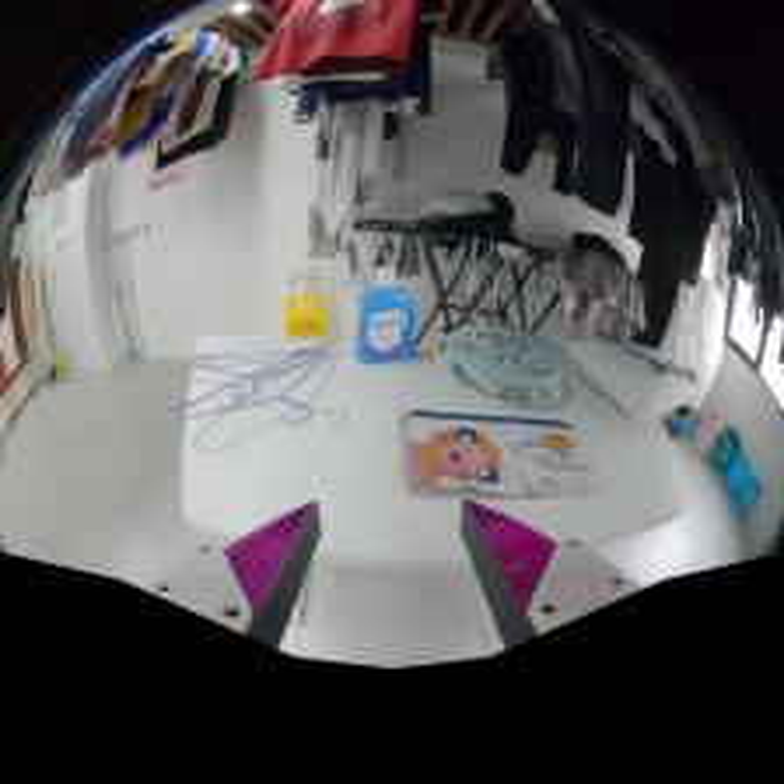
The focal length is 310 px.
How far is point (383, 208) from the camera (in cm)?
147.9
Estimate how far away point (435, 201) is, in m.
1.270
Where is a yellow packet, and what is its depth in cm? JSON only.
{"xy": [306, 316], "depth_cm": 162.1}
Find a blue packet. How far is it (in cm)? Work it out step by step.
Pixel: (386, 323)
Endpoints: (385, 267), (385, 358)
Size in the image = 358 - 267 = 91 px
True size ≈ 21.9 cm
Depth = focal length × true size / size in the image = 310 × 21.9 / 91 = 74.6 cm
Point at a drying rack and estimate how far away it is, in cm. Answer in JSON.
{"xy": [456, 292], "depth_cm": 174.5}
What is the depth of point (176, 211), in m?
1.386
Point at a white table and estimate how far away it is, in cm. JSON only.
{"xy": [386, 474], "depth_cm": 44.9}
